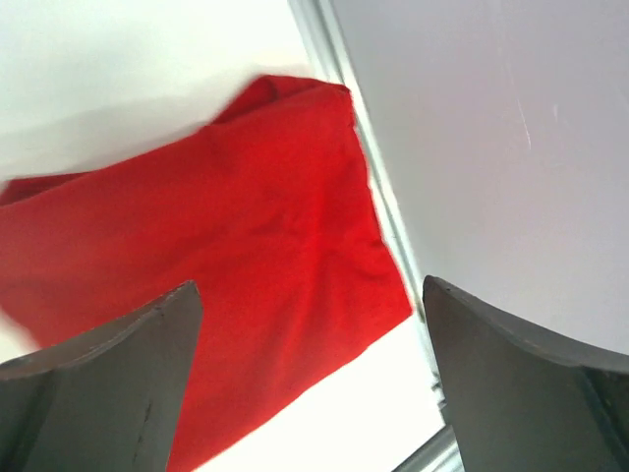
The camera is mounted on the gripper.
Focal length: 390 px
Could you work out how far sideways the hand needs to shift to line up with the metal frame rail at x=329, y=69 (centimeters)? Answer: right: 1.2 cm
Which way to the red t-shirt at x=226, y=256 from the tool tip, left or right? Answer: left
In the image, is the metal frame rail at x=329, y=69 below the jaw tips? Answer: no
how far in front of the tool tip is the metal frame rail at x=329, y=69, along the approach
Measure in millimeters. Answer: 222 mm
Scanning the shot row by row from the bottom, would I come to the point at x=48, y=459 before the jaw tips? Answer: yes
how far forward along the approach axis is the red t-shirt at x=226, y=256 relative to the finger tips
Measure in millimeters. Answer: 93 mm
